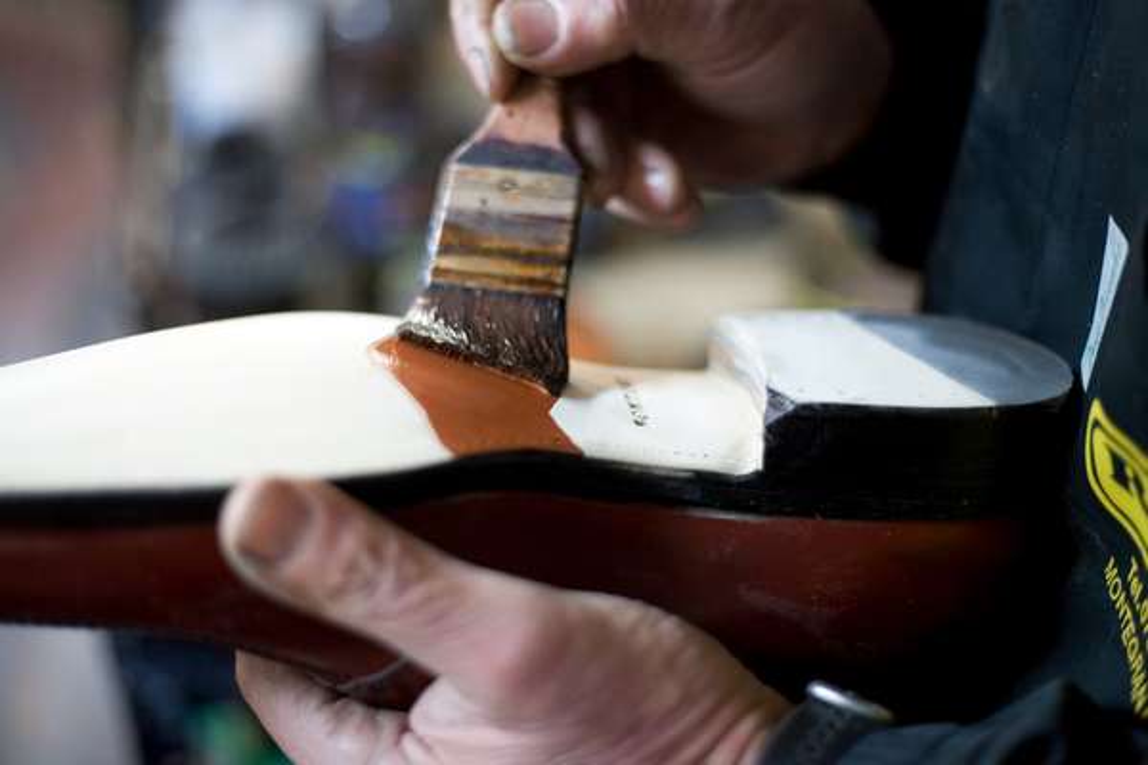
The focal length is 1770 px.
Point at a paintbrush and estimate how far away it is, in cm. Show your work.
Pixel: (506, 245)
Endpoints: (486, 364), (529, 77)
Size in pixels = sqrt((529 - 486)^2 + (364 - 77)^2) = 290 px
Actual size: about 5.8 cm
Depth = focal length * actual size / size in pixels = 1770 * 5.8 / 290 = 35.4 cm
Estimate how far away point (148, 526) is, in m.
0.29
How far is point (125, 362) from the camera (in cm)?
32.4
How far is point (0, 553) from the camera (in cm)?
28.2
